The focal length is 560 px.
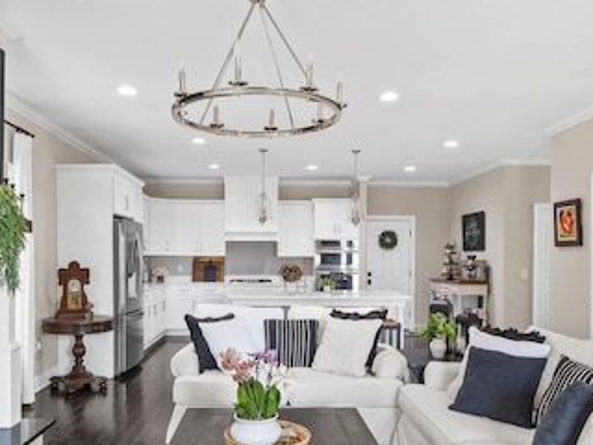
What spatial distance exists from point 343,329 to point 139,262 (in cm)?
352

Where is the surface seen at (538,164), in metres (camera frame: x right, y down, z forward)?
(3.30, -0.79, 7.83)

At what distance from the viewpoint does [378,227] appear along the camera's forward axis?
32.9 ft

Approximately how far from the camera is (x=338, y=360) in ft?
13.8

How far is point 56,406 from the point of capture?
196 inches

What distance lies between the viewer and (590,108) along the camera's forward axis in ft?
16.8

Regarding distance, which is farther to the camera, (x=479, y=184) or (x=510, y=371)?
(x=479, y=184)

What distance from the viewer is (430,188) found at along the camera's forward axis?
33.2 feet

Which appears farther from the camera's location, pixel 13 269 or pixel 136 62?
pixel 136 62

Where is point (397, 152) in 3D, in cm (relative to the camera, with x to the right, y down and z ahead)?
(130, -90, 737)

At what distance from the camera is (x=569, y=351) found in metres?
3.24

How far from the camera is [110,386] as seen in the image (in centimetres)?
568

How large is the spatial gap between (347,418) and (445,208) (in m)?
7.40

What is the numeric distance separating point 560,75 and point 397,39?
59.5 inches

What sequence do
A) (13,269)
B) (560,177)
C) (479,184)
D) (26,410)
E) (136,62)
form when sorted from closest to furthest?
(13,269), (136,62), (26,410), (560,177), (479,184)

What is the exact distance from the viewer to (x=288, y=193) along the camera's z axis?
31.5 ft

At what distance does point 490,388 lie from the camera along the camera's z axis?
319 cm

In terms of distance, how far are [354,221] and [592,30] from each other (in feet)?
15.0

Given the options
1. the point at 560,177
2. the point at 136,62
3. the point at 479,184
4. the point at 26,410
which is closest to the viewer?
the point at 136,62

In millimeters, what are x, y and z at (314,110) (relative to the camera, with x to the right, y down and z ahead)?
(154, -1032, 5212)

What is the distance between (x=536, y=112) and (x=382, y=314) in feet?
8.14

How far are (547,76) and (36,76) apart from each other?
385 cm

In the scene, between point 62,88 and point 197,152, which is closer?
point 62,88
